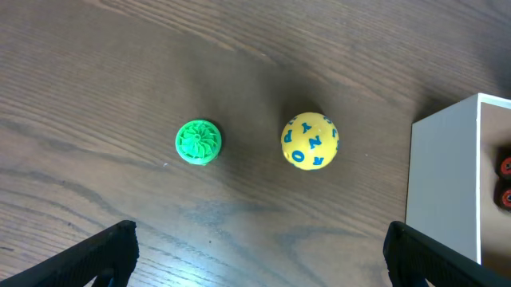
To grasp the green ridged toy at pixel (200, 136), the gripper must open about 5.1 cm.
